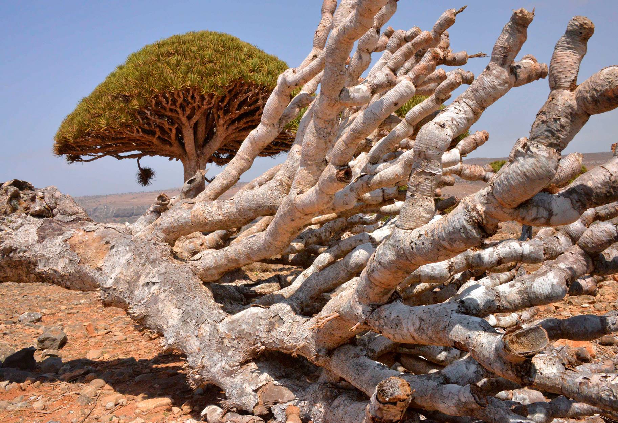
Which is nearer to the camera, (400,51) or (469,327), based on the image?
(469,327)

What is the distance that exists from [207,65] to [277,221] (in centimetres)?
754

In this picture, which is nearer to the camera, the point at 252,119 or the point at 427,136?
the point at 427,136

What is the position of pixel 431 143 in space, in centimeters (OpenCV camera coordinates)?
(65, -36, 217)

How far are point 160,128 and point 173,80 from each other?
208 centimetres

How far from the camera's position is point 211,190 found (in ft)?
17.1

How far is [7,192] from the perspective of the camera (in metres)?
4.52

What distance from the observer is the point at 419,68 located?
3.36 m

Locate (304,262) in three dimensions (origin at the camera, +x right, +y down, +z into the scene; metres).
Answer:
(-0.06, 0.71, 5.77)

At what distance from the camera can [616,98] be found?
1662mm

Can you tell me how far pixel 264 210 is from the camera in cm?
428

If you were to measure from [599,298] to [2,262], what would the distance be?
22.9ft

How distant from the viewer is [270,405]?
10.7ft

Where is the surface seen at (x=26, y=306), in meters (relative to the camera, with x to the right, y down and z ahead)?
(-4.72, 1.59, 6.87)

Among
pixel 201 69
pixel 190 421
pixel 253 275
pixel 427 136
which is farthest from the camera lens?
pixel 201 69

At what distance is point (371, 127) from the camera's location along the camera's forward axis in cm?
290

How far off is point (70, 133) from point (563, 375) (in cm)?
1153

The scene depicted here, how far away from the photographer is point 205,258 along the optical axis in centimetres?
434

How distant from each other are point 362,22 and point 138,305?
10.3ft

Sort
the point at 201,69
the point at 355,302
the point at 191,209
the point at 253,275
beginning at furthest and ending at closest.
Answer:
the point at 201,69 > the point at 253,275 > the point at 191,209 > the point at 355,302

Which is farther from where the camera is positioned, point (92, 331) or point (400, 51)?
point (92, 331)

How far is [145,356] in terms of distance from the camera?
16.3 ft

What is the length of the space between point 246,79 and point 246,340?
789 cm
